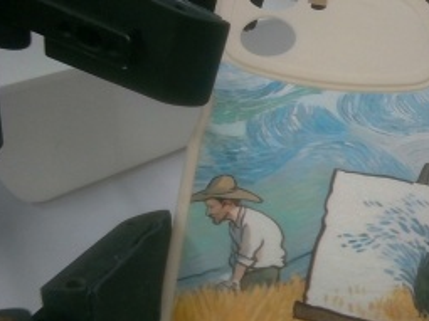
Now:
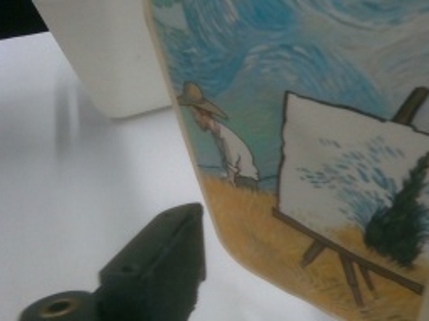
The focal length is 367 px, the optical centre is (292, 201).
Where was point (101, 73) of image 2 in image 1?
[18, 162]
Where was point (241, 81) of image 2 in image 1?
moved
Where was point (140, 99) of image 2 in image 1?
[62, 181]
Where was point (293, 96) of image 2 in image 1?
moved
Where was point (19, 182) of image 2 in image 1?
out of view
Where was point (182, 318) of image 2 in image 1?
on the gripper
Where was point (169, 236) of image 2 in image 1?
on the gripper
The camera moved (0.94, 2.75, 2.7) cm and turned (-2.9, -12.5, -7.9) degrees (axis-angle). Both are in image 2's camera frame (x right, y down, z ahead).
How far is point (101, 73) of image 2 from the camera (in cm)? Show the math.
Same point in image 1: (18, 162)
Lens distortion: small
With the camera's turn undone = (18, 162) rotated by (2.9, 12.5, 7.9) degrees = (133, 121)
Disparity in y = 121 - 73 = 48 px
Pixels from centre = 121 - 201 = -80 px
Depth = (focal length × move down - pixels from centre × move ahead) / disparity = (367 × 2.75 - (-80) × 2.7) / 48 = (1009.25 - (-216)) / 48 = 1225.25 / 48 = 25.5 cm
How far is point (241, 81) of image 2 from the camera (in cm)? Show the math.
Same point in image 1: it moved, so can't triangulate
Depth by eye ≈ 6.5 cm
